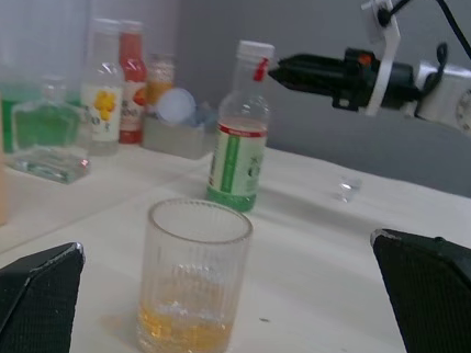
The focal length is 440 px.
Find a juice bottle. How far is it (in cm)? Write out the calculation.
Location: (131, 30)
Opposite edges: (133, 21), (133, 143)
Span in pixels = 143 − 21 = 122 px
Physical span ≈ 19.4 cm
Distance = focal length × physical span ÷ span in pixels = 440 × 19.4 ÷ 122 = 70.0 cm
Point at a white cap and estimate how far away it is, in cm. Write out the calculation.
Location: (248, 49)
Opposite edges: (238, 48), (273, 51)
Span in pixels = √((273 − 238)² + (51 − 48)²) = 35 px
Physical span ≈ 3.9 cm
Distance = focal length × physical span ÷ span in pixels = 440 × 3.9 ÷ 35 = 49.0 cm
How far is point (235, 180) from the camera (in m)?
0.511
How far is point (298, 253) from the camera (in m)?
0.448
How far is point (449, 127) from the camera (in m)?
0.440
